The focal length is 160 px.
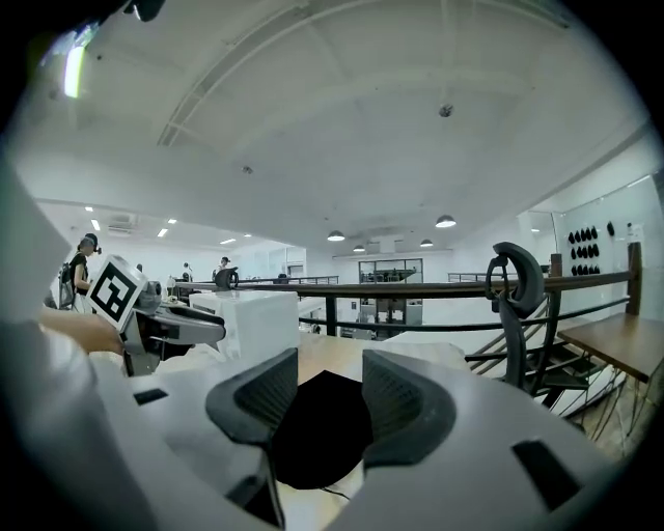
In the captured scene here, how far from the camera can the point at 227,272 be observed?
0.948 metres

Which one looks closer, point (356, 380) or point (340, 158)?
point (356, 380)

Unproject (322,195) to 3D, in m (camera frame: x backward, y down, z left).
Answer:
(-3.876, -2.030, 0.275)

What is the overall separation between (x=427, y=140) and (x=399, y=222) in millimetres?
3377

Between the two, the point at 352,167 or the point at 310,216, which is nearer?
the point at 352,167

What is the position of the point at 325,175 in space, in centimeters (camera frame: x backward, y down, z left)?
(-317.4, -216.6, 16.3)

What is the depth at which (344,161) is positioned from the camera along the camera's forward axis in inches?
109.14

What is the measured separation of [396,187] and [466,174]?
1685mm

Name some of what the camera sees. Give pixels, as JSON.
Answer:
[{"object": "bag", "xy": [316, 430]}]

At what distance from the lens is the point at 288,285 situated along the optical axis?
1043 millimetres

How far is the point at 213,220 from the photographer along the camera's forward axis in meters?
2.529

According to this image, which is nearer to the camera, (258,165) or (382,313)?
(258,165)

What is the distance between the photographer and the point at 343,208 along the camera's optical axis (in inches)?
179.42

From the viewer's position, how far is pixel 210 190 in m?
2.277

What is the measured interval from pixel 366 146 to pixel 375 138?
231mm

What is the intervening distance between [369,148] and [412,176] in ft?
4.234

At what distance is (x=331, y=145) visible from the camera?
7.847ft

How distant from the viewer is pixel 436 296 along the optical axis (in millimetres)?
691
